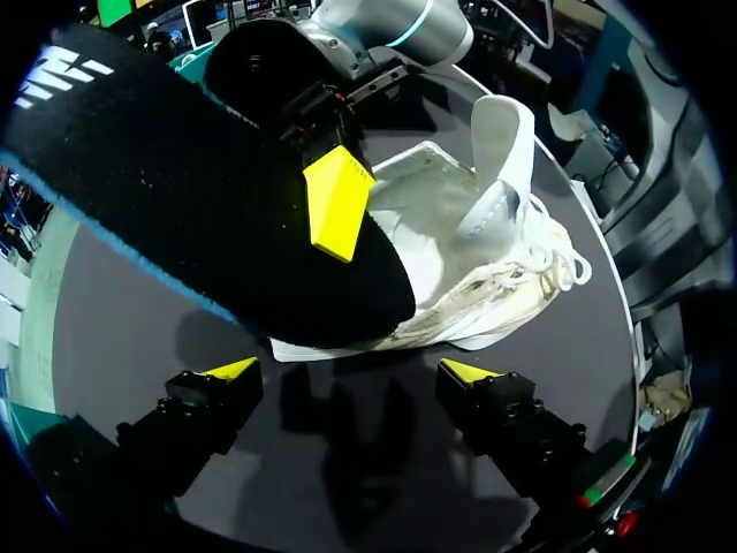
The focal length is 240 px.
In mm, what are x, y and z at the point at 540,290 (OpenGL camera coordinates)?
(140, -12, -152)

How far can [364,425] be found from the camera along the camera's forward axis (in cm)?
15.7

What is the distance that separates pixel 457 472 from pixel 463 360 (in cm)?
10.0

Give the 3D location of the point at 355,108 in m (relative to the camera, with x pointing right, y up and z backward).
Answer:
(-0.003, 0.098, -0.120)

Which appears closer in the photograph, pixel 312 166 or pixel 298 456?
pixel 312 166

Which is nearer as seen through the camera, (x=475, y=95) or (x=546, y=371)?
(x=546, y=371)

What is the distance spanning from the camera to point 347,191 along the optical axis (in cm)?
8.5

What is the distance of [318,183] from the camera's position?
0.275ft

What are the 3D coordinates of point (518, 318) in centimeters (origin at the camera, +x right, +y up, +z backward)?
(11.8, -3.2, -15.3)

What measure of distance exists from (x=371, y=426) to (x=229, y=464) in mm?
127

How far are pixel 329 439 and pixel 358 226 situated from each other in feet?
0.507

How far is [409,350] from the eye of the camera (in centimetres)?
18.0

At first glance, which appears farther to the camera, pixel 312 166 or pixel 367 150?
pixel 367 150

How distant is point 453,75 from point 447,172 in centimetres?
62.4

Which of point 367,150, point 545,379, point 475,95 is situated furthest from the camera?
point 475,95

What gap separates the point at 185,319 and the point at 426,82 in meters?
0.605

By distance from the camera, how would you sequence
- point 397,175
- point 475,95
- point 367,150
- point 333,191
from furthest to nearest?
1. point 475,95
2. point 367,150
3. point 397,175
4. point 333,191

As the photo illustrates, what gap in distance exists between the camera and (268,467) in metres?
0.138

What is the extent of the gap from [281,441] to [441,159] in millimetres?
216

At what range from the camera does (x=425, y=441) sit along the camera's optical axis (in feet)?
0.494

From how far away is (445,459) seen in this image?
14.3cm

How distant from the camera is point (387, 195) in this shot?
137mm

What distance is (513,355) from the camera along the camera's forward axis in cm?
17.8
